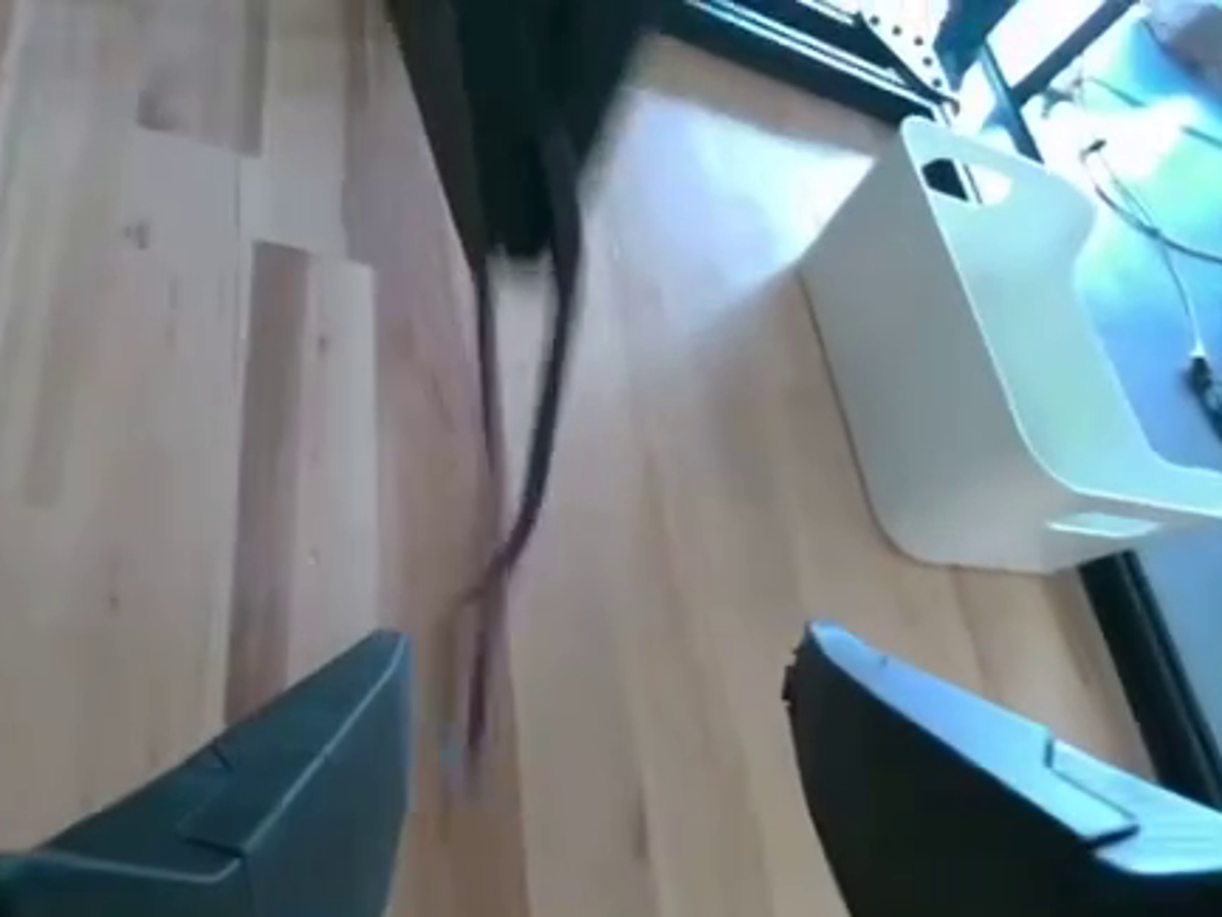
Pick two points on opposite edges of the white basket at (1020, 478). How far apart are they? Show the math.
True size ≈ 20.5 cm
Edges: (883, 156), (1085, 560)
Apparent size = √((1085 - 883)² + (560 - 156)²) = 452 px
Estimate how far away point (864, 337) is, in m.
0.419
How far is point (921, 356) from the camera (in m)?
0.386
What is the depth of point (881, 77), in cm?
57.3
